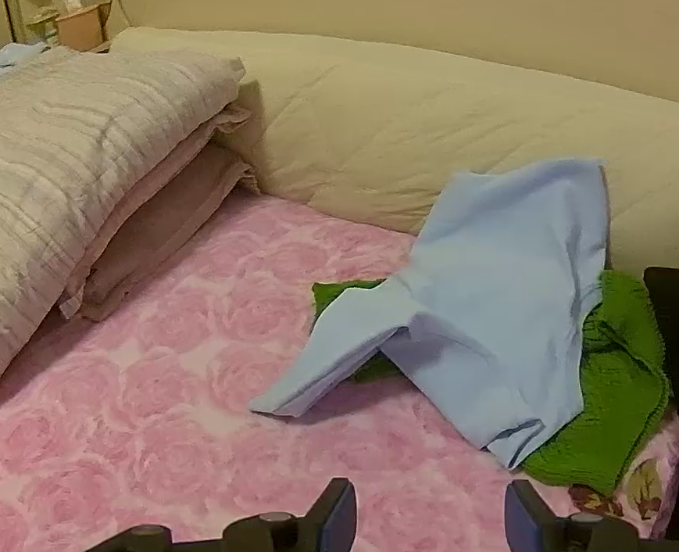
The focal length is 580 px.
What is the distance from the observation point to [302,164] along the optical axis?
1.08 meters

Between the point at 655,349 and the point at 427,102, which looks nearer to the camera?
the point at 655,349

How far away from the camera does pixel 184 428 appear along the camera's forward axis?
0.71 metres

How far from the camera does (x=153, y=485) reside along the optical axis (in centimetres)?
64.3

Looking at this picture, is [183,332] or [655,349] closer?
[655,349]

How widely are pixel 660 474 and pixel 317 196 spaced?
30.17 inches

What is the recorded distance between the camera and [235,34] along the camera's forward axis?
122.2cm

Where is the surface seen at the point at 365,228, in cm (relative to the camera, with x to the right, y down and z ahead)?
(4.4, -8.4, 102.7)

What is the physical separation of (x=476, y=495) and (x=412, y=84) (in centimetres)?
64.5

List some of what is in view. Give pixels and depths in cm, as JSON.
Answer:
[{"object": "green garment", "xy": [606, 416], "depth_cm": 58.9}, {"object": "headboard", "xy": [442, 111], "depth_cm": 87.7}, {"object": "blue shirt", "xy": [489, 314], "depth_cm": 70.2}]

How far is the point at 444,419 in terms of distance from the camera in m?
0.67

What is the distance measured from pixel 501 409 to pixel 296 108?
689mm

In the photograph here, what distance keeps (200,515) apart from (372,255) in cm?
51.3

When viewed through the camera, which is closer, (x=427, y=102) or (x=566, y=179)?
(x=566, y=179)

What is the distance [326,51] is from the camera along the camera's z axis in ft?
3.40

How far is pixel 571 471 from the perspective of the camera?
549 mm

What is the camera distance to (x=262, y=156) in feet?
3.75

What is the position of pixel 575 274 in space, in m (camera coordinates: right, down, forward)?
(0.300, -0.007, 0.703)
